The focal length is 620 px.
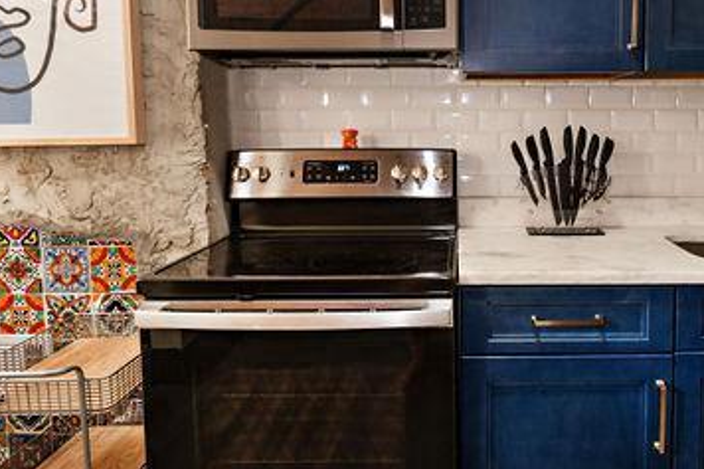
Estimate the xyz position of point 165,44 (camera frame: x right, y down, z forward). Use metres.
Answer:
(-0.58, -0.60, 2.02)

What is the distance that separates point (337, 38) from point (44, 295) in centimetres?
126

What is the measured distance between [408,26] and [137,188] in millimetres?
1019

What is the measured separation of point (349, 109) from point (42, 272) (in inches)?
43.4

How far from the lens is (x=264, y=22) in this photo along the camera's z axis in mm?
1803

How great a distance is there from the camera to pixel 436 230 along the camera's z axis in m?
2.09

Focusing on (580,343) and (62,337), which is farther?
(62,337)

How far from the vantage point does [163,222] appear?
2125 millimetres

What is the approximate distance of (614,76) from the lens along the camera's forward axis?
1.90 meters

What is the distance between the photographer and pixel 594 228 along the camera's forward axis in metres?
2.03

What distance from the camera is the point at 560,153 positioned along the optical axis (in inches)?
82.4

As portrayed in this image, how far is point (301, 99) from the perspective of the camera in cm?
220

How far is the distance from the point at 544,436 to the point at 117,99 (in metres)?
1.60

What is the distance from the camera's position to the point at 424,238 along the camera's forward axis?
208cm

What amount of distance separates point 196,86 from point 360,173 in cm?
58

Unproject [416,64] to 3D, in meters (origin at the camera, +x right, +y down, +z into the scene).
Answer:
(0.22, -0.59, 2.09)

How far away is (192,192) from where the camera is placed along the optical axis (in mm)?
2095

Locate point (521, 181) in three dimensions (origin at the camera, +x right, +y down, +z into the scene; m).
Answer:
(0.59, -0.19, 2.10)

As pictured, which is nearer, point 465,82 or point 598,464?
point 598,464

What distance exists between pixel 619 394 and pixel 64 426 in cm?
177

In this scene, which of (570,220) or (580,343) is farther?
(570,220)
